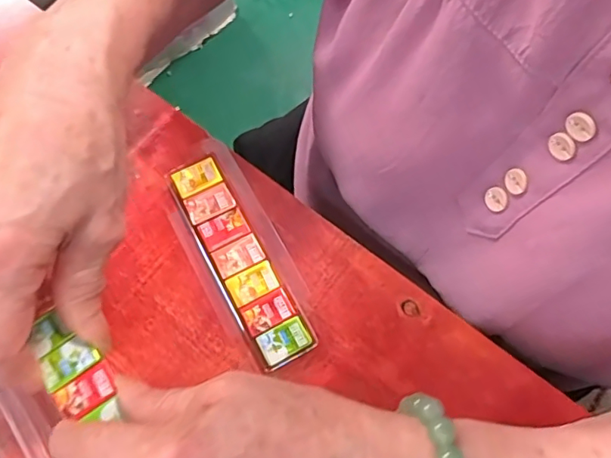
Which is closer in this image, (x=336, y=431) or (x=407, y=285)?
(x=336, y=431)

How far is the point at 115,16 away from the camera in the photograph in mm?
217

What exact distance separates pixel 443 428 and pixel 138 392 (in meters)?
0.13

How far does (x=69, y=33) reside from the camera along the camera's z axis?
209mm

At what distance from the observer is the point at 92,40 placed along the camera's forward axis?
0.686 feet

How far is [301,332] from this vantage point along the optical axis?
26.5 centimetres

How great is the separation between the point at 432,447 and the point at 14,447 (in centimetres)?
20.7

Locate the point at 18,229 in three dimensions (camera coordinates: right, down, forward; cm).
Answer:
(-10.2, 0.0, 18.4)

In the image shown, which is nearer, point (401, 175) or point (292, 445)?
point (292, 445)

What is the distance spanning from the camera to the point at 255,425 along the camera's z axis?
178 mm

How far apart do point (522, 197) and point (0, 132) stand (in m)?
0.23

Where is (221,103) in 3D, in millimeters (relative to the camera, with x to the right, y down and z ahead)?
(-186, -278, 1141)

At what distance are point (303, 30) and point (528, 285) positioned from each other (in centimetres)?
100.8

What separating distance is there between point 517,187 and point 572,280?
50 mm

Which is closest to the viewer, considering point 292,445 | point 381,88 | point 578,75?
point 292,445

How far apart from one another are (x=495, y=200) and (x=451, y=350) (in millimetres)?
81

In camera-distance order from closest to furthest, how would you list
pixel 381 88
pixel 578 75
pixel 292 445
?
pixel 292 445
pixel 578 75
pixel 381 88

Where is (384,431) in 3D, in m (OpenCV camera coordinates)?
(0.028, 0.072, 0.184)

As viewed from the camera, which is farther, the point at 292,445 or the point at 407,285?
the point at 407,285

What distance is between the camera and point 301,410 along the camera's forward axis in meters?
0.18

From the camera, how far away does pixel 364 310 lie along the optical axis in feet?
0.91

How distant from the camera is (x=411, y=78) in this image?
0.25 meters

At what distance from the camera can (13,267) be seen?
0.606 ft
